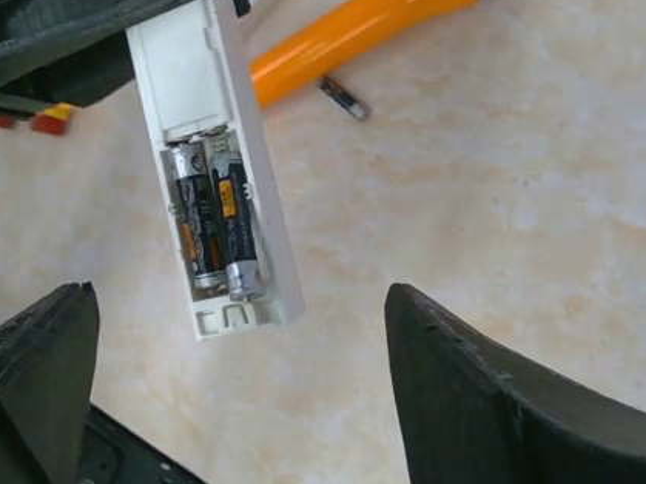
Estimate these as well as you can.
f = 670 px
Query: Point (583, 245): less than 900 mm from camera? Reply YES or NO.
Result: YES.
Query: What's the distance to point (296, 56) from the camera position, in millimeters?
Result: Approximately 427 mm.
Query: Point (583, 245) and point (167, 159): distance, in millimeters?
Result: The distance is about 273 mm.
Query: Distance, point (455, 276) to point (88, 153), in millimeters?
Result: Best guess: 310 mm.
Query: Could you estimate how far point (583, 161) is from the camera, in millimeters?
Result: 389 mm from the camera.
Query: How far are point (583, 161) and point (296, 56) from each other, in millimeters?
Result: I'd say 183 mm.
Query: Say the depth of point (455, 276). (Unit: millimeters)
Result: Maybe 412 mm.
